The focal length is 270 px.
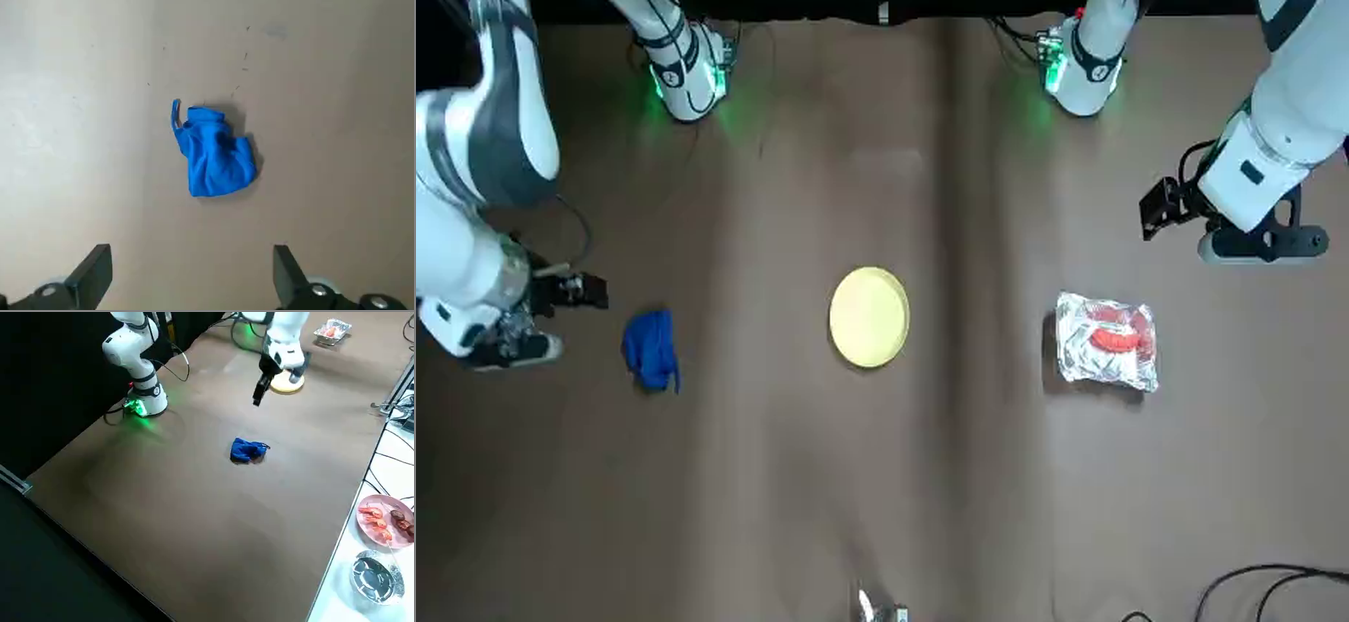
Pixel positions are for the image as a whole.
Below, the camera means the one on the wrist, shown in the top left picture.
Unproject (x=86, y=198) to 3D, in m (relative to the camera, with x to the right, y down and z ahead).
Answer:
(-0.204, 0.074, 0.465)

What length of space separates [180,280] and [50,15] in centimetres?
48.3

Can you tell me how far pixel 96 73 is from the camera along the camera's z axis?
40.3 cm

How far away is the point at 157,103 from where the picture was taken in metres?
0.417

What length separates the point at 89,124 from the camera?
42.6cm

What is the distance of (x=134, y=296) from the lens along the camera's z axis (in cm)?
52.8

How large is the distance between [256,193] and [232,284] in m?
0.195

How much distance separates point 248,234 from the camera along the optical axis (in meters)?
0.486

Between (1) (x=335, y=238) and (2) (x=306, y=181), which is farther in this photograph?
(1) (x=335, y=238)

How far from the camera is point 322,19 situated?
1.249 feet

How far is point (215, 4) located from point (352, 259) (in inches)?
19.47

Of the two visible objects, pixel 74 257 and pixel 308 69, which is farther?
pixel 74 257

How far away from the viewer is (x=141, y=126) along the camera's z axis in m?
0.428

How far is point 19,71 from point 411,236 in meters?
0.705

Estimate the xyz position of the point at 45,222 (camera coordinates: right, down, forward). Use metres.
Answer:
(-0.284, 0.119, 0.479)

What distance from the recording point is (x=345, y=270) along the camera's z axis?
1.673 feet

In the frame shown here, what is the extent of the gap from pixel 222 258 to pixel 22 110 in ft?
1.358

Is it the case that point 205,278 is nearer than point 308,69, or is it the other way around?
point 308,69

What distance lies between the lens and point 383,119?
1.390 feet

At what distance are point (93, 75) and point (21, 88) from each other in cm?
11.2

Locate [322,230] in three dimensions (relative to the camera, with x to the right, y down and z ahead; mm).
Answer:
(205, 134, 484)
